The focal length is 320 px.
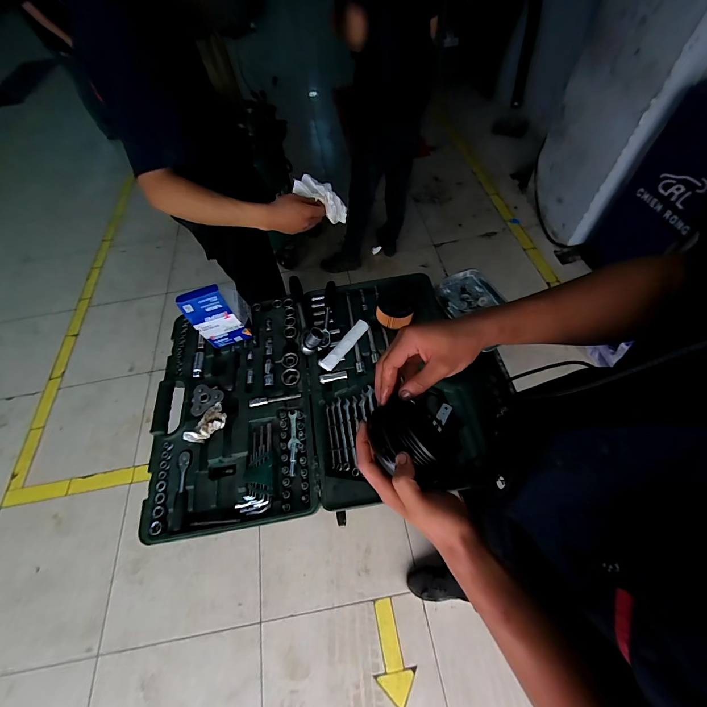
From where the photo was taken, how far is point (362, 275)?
7.047 feet

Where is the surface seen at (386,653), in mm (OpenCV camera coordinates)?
(117, 1056, 1139)

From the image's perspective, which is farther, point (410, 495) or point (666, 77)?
point (666, 77)

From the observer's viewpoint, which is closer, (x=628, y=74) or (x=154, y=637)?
(x=154, y=637)

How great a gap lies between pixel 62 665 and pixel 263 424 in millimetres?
1403

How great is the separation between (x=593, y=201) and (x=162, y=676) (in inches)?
114.73

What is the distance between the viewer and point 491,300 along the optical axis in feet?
2.720

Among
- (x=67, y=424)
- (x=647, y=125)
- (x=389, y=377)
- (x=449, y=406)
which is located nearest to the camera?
(x=389, y=377)

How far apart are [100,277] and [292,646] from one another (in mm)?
2362

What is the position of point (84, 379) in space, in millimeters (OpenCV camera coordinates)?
(-1535, 147, 1845)

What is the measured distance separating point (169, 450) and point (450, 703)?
1252 millimetres

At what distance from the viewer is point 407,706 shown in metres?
1.079

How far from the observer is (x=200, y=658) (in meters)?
1.173

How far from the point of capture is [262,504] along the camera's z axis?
60.9 centimetres

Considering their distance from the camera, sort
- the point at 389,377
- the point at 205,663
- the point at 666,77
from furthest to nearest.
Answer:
the point at 666,77, the point at 205,663, the point at 389,377

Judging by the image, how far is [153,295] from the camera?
82.81 inches

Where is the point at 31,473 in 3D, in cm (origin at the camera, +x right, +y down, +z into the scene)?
(-153.2, 56.9, 153.9)

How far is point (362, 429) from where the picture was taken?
15.39 inches

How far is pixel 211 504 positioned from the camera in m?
0.634

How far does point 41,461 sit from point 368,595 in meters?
1.662

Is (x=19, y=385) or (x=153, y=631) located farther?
(x=19, y=385)

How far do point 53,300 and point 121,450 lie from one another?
1.272 m

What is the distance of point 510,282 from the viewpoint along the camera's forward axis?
6.643 feet
